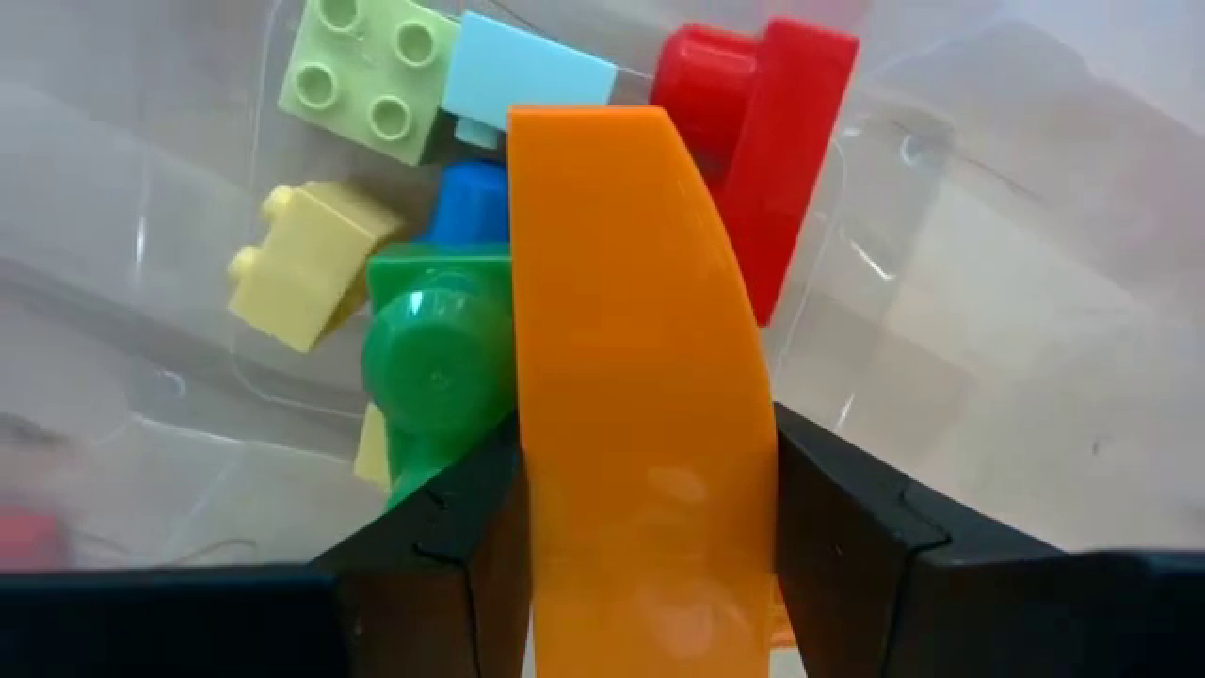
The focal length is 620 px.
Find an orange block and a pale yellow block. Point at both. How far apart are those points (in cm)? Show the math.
Orange block: at (641, 377), depth ≈ 8.6 cm
Pale yellow block: at (302, 262), depth ≈ 13.2 cm
Offset across the image ≈ 7.3 cm
Depth offset = 13.2 − 8.6 = 4.6 cm
Straight-line distance = √(offset across the image² + depth offset²) = √(7.3² + 4.6²) = 8.6 cm
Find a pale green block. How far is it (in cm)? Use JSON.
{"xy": [369, 80], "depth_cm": 13.1}
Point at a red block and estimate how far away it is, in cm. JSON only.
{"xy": [767, 140], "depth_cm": 13.2}
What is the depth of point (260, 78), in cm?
15.1
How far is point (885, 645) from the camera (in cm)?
6.5
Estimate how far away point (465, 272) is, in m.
0.111
